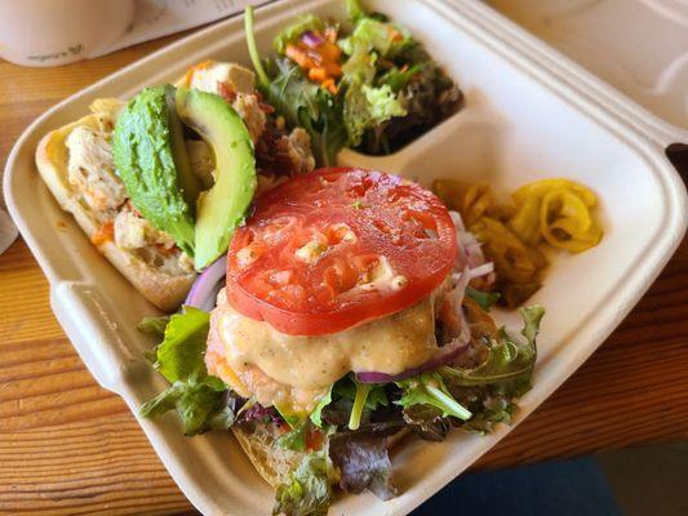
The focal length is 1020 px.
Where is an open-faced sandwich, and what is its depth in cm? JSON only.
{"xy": [171, 174], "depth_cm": 38.9}
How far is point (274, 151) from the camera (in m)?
0.431
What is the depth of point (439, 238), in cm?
38.1
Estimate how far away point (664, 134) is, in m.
0.435
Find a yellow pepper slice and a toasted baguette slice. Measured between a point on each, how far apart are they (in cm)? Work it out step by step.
Yellow pepper slice: pixel (553, 185), depth ≈ 46.4 cm
Toasted baguette slice: pixel (91, 223), depth ≈ 42.6 cm
Offset across the image ≈ 20.2 cm
Depth offset = 46.4 − 42.6 = 3.8 cm
Total distance = √(offset across the image² + depth offset²) = √(20.2² + 3.8²) = 20.6 cm
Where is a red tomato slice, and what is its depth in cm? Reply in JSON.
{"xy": [338, 250], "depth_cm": 36.3}
